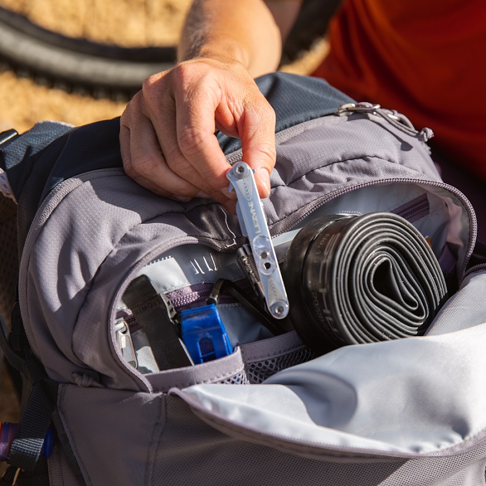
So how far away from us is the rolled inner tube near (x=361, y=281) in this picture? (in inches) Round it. Approximately 21 inches.
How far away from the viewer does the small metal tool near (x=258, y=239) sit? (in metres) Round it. The small metal tool near (x=258, y=239) sits about 0.53 metres away.
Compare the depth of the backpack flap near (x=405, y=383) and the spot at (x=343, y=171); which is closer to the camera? Looks like the backpack flap near (x=405, y=383).
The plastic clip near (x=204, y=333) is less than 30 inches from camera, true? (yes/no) yes
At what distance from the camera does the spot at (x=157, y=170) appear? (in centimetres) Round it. Depth: 56 centimetres.
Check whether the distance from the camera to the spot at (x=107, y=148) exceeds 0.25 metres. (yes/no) yes
